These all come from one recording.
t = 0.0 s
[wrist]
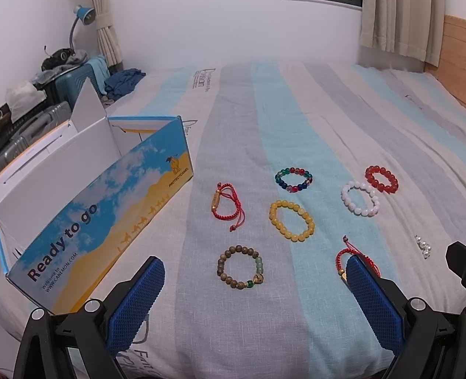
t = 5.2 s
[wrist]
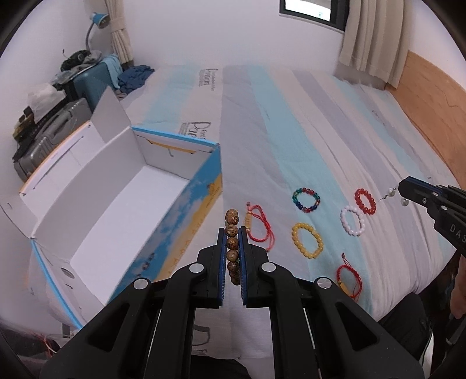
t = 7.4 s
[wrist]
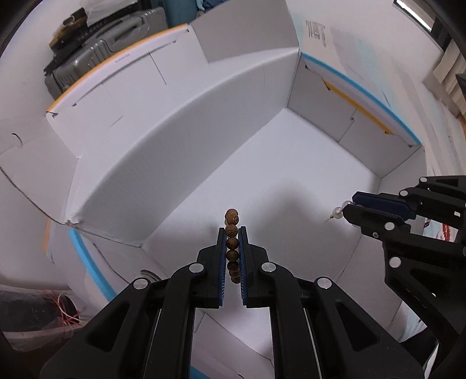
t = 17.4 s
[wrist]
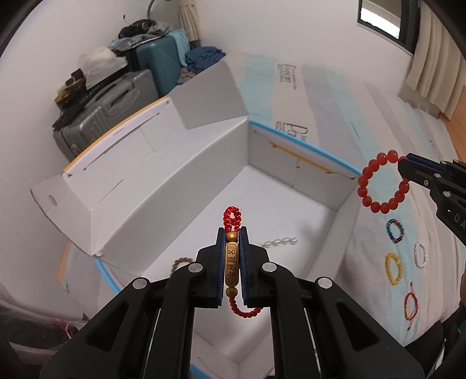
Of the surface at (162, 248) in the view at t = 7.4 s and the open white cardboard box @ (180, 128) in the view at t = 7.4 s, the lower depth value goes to the open white cardboard box @ (180, 128) in the view at t = 7.4 s.
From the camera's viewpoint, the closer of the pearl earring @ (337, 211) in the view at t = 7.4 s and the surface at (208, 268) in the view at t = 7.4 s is the surface at (208, 268) in the view at t = 7.4 s.
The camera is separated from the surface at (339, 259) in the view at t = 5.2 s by 289 mm.
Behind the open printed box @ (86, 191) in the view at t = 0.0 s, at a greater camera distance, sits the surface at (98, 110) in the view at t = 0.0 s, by 225 mm.
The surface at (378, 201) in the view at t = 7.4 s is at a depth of 106 mm.
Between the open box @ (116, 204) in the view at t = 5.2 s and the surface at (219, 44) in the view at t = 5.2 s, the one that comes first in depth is the open box @ (116, 204) in the view at t = 5.2 s.
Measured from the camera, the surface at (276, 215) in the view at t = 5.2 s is 347 mm away.
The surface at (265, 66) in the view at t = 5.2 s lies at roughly 963 mm from the camera.
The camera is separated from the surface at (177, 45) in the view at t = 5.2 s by 822 mm.
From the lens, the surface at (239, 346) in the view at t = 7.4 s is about 144 mm away.
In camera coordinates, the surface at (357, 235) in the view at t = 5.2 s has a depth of 313 mm.
